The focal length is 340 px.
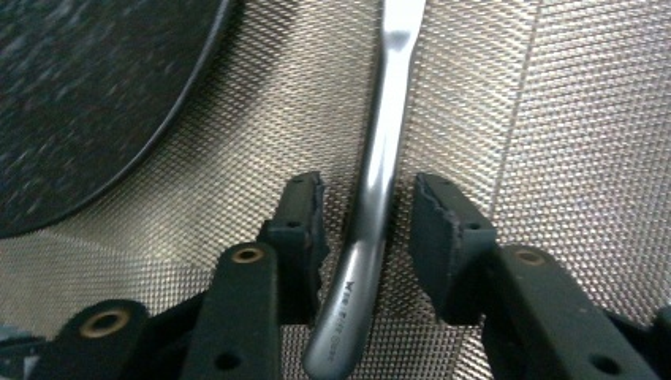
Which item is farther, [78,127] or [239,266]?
[78,127]

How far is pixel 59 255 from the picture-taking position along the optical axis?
0.136 meters

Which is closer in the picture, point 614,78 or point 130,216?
point 614,78

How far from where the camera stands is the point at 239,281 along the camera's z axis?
0.063 m

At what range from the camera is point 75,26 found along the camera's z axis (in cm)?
10.9

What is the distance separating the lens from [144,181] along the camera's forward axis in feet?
0.410

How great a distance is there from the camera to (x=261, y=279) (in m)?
0.063

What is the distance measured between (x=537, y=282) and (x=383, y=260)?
59 mm

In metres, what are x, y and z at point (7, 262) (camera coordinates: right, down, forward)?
(-0.136, 0.030, 0.142)

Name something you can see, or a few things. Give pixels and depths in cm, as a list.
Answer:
- metal handle (379, 159): 10.7 cm

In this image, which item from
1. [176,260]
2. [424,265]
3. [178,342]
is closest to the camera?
[178,342]

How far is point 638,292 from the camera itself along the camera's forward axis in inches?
4.18

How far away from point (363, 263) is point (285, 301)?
0.032 m

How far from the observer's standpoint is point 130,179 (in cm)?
12.6

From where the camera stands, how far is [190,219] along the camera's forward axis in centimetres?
12.4

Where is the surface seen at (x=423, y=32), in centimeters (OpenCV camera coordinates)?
(2.7, -4.8, 10.4)

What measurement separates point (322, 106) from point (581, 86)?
0.078 meters
